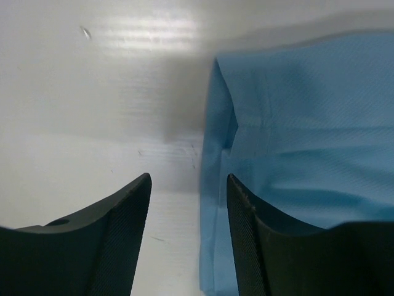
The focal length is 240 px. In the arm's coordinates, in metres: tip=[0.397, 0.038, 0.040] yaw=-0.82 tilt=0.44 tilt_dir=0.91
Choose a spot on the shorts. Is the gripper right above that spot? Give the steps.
Shorts: at (295, 153)
Where the gripper would land: (192, 156)
Error right in the image ≈ 0.069 m
Error up in the image ≈ 0.009 m
Image right, in the arm's axes = (cos(yaw), sin(yaw)) = (cos(-0.82), sin(-0.82)) = (0.682, -0.731)
Image up, in the arm's axes = (-sin(yaw), cos(yaw)) = (0.731, 0.682)
Move = error right × image right + error up × image up = 0.069 × (0.682, -0.731) + 0.009 × (0.731, 0.682) = (0.054, -0.044) m
Target = tip + move = (0.397, 0.038) + (0.054, -0.044) = (0.451, -0.006) m
Length of the move = √(0.054² + (-0.044)²) = 0.070 m
Lined up (within 0.02 m)? 0.070 ≥ 0.02, so no
